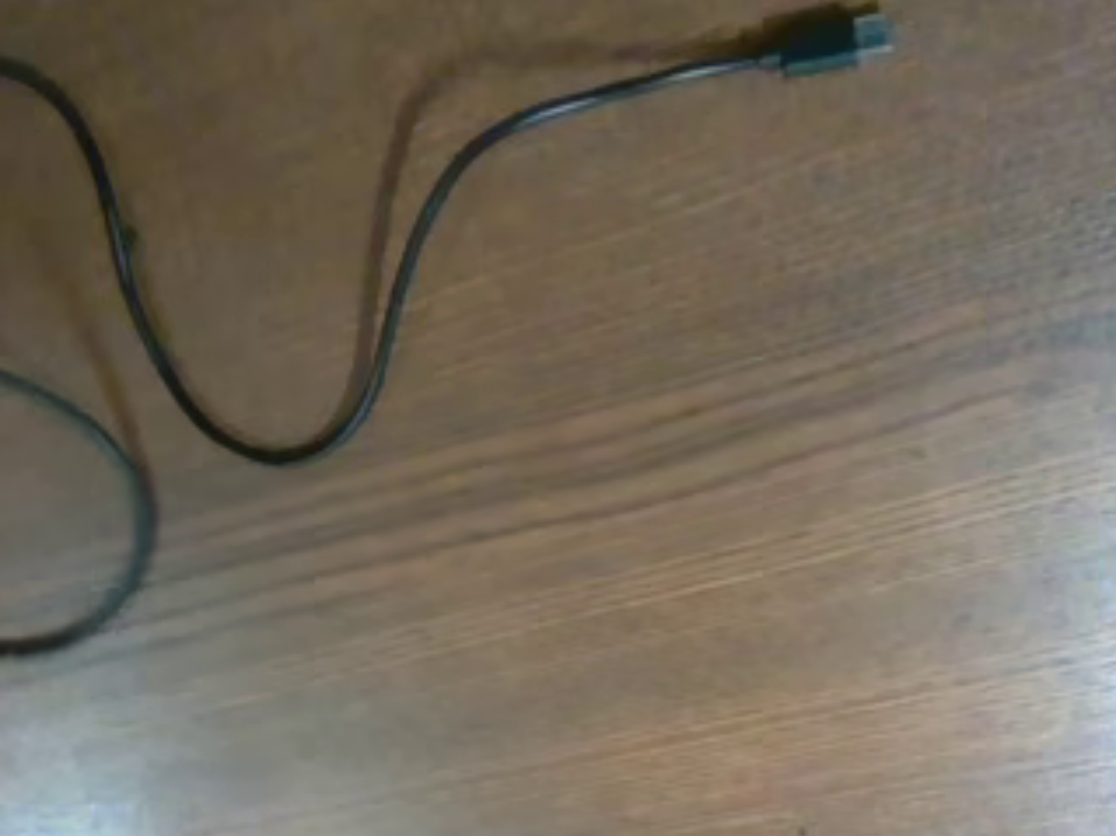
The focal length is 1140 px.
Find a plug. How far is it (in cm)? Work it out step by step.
Position in the image: (830, 36)
Endpoints: (763, 56), (888, 24)
Size in the image = sqrt((888 - 763)**2 + (56 - 24)**2) = 129 px
Real size ~ 2.7 cm
Distance = focal length * real size / size in the image = 1140 * 2.7 / 129 = 23.9 cm
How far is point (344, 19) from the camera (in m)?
0.264
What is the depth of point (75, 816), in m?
0.384
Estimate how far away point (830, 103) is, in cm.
25.2
